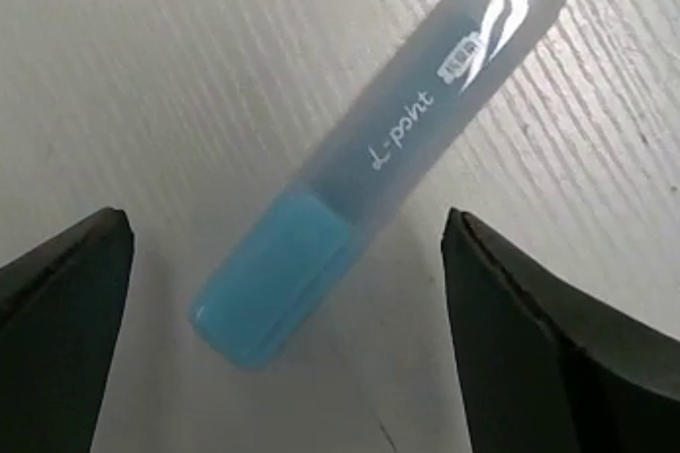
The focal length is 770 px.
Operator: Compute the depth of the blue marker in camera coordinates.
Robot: Roughly 0.178 meters.
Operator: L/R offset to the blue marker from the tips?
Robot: Right by 0.018 meters.
